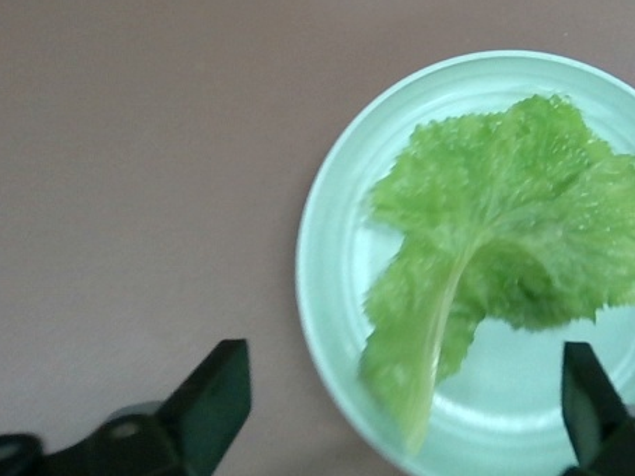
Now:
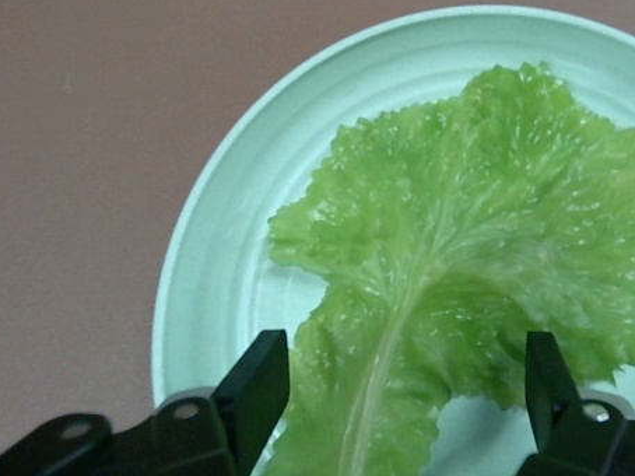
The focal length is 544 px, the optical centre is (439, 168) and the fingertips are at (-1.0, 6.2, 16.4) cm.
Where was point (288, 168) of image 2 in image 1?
[379, 153]
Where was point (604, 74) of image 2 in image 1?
[608, 109]
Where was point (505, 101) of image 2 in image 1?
[540, 122]
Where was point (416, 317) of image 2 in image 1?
[469, 266]
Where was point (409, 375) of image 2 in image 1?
[459, 302]
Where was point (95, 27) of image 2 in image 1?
[220, 17]
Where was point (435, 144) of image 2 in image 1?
[486, 146]
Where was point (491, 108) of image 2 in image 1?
[530, 127]
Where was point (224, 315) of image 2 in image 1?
[333, 252]
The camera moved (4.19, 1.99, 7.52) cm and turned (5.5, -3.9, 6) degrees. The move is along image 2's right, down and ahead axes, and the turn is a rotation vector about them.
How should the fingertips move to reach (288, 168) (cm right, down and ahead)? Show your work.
Same point in image 1: (379, 153)
Lens distortion: small
Without the rotation = (379, 153) rotated by (-5.5, 3.9, -6) degrees = (418, 210)
Shift in x = 418 - 288 = 130 px
Pixels from centre = 418 - 439 = -21 px
Depth = (focal length · move right - pixels from centre · move ahead) / shift = (544 · 4.19 - (-21) · 7.52) / 130 = (2279.36 - (-157.92)) / 130 = 2437.28 / 130 = 18.7 cm
Right of the camera = (x - centre x) · depth / focal length = (288 - 439) · 18.7 / 544 = -5.2 cm
Down from the camera = (y - centre y) · depth / focal length = (168 - 168) · 18.7 / 544 = 0.0 cm
From the fingertips = (right, down, depth) - fingertips = (-5.2, 0.0, 18.7) - (-1.0, 6.2, 16.4) = (-4.2, -6.2, 2.3) cm
Would closing now pinch that exact spot? no
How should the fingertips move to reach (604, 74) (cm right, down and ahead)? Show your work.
Same point in image 1: (608, 109)
Lens distortion: small
Without the rotation = (608, 109) rotated by (-5.5, 3.9, -6) degrees = (644, 141)
Shift in y = 141 - 74 = 67 px
Pixels from centre = 141 - 168 = -27 px
Depth = (focal length · move down - pixels from centre · move ahead) / shift = (544 · 1.99 - (-27) · 7.52) / 67 = (1082.56 - (-203.04)) / 67 = 1285.6 / 67 = 19.2 cm
Right of the camera = (x - centre x) · depth / focal length = (604 - 439) · 19.2 / 544 = 5.8 cm
Down from the camera = (y - centre y) · depth / focal length = (74 - 168) · 19.2 / 544 = -3.3 cm
From the fingertips = (right, down, depth) - fingertips = (5.8, -3.3, 19.2) - (-1.0, 6.2, 16.4) = (6.8, -9.5, 2.8) cm
Would closing now pinch that exact spot? no
